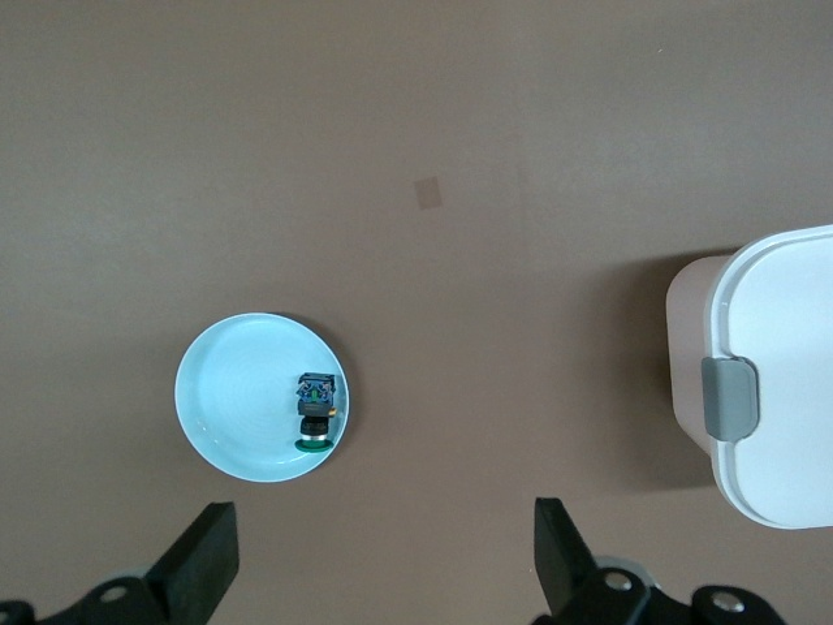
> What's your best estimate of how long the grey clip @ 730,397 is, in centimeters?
Approx. 6.6 centimetres.
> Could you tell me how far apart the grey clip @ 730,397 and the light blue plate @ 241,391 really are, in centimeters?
Approx. 46.2 centimetres.
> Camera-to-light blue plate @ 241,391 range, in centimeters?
Approx. 54.8 centimetres.
